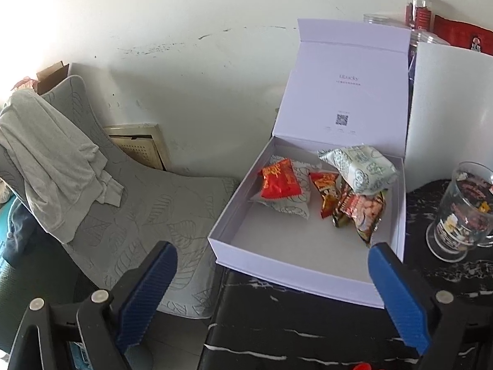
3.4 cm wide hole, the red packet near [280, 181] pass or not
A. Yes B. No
B.
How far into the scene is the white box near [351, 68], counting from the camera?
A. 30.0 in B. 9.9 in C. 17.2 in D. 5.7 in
C.
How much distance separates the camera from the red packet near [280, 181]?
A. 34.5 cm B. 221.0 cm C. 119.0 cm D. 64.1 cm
A.
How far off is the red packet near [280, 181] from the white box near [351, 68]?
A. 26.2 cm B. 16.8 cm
A.
